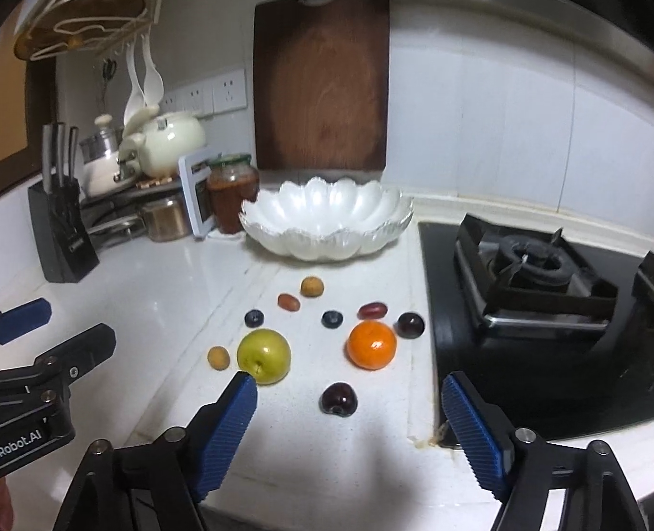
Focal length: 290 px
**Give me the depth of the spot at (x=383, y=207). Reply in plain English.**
The estimated depth of the spot at (x=383, y=207) from the camera is 53.7cm.

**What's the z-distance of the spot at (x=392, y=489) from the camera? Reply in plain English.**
The camera sees the spot at (x=392, y=489) at a depth of 15.5cm.

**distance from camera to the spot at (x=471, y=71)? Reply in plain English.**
From where the picture was taken, the spot at (x=471, y=71) is about 42.6cm away.

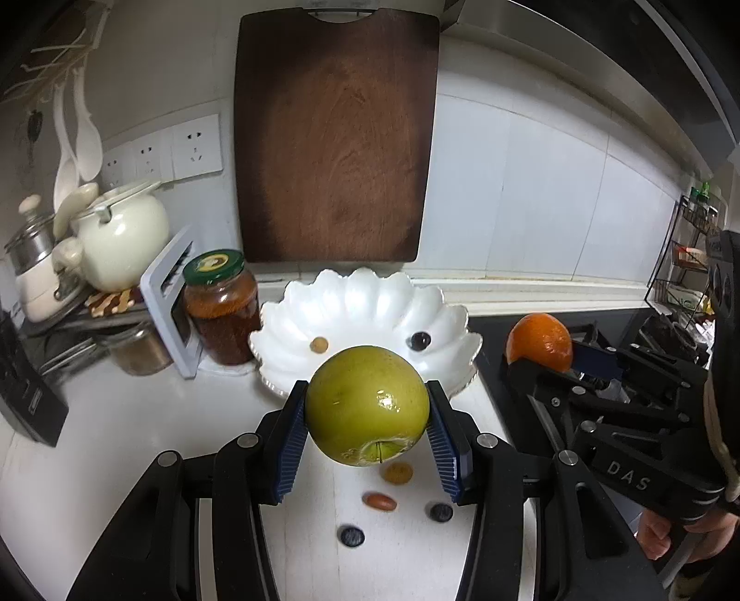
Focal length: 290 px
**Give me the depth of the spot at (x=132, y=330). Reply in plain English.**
The estimated depth of the spot at (x=132, y=330) from the camera is 27.9cm.

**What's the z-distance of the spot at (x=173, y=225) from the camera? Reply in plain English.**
The camera sees the spot at (x=173, y=225) at a depth of 37.9cm.

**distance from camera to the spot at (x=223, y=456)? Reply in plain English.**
From where the picture was taken, the spot at (x=223, y=456) is about 6.4cm away.

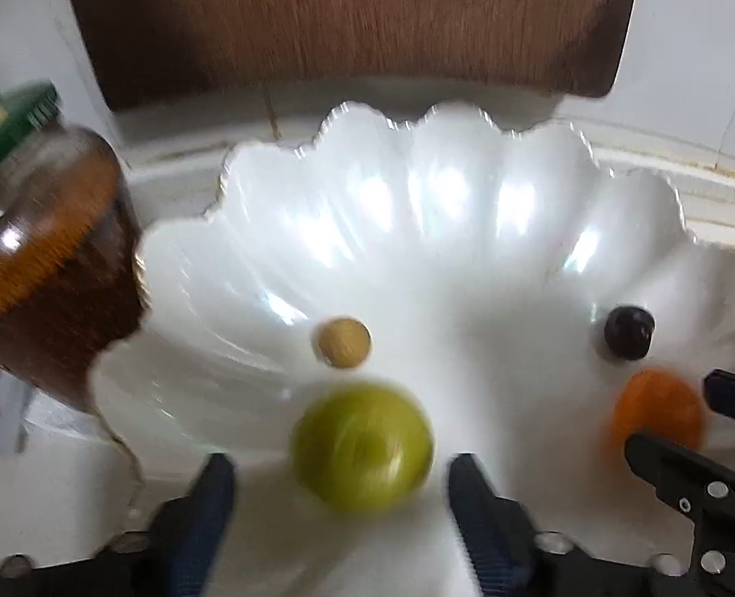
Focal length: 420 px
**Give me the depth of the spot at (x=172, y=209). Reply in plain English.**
The estimated depth of the spot at (x=172, y=209) from the camera is 25.6cm.

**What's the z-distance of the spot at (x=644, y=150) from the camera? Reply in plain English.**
The camera sees the spot at (x=644, y=150) at a depth of 24.7cm.

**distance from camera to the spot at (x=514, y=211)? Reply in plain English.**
From where the picture was taken, the spot at (x=514, y=211) is about 23.0cm away.

